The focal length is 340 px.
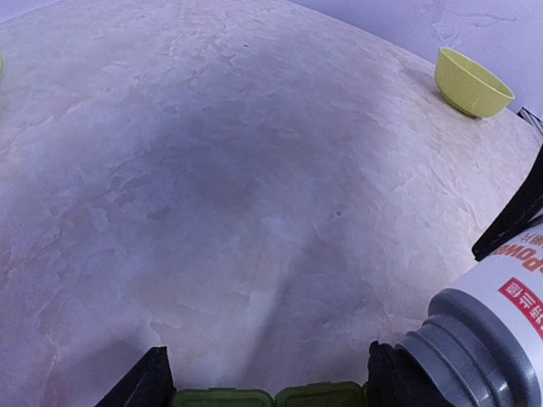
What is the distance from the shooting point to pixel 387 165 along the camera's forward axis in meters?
0.22

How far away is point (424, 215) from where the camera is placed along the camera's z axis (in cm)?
19.7

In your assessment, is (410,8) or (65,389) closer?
(65,389)

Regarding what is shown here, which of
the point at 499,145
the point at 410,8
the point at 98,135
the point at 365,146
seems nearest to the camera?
the point at 98,135

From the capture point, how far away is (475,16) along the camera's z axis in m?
0.46

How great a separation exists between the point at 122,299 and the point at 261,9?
43.5 centimetres

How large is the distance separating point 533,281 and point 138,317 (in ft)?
0.41

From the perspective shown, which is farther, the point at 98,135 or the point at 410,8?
the point at 410,8

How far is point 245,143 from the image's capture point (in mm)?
197

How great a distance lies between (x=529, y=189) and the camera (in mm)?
82

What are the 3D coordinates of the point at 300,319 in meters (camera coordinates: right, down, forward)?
(0.012, 0.047, 0.130)

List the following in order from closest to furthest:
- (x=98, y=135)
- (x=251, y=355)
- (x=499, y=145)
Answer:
(x=251, y=355)
(x=98, y=135)
(x=499, y=145)

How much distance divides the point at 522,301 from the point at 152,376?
0.10 metres

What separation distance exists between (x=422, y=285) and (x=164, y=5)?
400 millimetres

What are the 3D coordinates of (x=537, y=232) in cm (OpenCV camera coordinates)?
(7.9, 0.9, 7.8)

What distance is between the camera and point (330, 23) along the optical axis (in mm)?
455

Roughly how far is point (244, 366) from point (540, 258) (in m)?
0.10

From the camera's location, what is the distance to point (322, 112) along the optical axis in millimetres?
246

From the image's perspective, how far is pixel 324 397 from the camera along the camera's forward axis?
82mm

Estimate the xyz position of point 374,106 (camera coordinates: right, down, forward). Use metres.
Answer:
(0.091, -0.085, 0.280)

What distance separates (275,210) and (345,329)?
67mm

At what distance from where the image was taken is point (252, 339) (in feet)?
0.39

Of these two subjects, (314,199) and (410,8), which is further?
(410,8)
